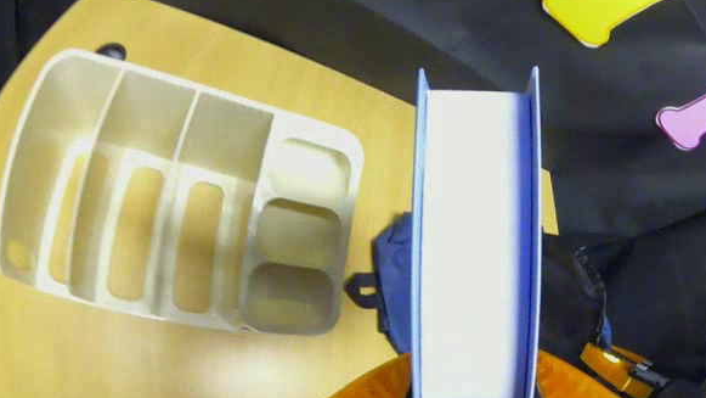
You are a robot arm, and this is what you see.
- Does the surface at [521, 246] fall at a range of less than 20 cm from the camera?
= yes
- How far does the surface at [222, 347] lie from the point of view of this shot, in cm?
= 44.1
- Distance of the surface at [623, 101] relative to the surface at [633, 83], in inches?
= 2.1
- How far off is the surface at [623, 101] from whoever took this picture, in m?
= 0.562
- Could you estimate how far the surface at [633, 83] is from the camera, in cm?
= 51.7
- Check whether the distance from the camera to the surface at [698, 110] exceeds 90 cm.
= no
